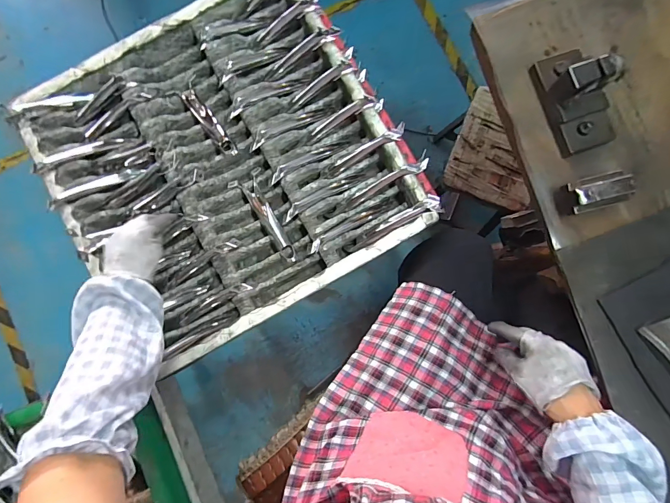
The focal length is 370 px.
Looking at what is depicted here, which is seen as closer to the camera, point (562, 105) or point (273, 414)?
point (562, 105)

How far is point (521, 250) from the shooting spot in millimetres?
748

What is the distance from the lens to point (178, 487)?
1.856ft

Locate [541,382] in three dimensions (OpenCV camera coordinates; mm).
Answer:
(231, 146, 407)

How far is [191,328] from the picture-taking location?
0.619m

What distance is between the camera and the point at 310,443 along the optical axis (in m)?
0.486

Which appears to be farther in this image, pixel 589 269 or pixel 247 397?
pixel 247 397

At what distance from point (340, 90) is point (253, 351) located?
87.0 centimetres

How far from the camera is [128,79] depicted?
2.111 feet

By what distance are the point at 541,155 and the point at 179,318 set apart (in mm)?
612

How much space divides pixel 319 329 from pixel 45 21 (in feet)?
4.713

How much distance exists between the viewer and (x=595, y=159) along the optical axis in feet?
1.594

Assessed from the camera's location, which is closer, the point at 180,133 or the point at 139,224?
the point at 139,224

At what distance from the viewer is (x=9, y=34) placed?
1.284m

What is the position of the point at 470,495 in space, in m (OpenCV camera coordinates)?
(0.140, 0.252, 0.376)

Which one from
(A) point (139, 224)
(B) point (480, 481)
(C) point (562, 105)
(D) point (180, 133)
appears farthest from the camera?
(D) point (180, 133)

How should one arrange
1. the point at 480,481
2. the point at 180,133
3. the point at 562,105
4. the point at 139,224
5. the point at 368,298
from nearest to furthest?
1. the point at 480,481
2. the point at 562,105
3. the point at 139,224
4. the point at 180,133
5. the point at 368,298

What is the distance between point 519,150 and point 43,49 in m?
1.589

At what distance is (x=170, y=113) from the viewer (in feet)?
2.206

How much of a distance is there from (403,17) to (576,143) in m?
1.068

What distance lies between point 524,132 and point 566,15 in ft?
0.578

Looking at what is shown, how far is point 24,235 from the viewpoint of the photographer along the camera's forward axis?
1.208m

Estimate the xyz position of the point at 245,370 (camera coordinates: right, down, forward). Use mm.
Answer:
(-295, 394, 1208)
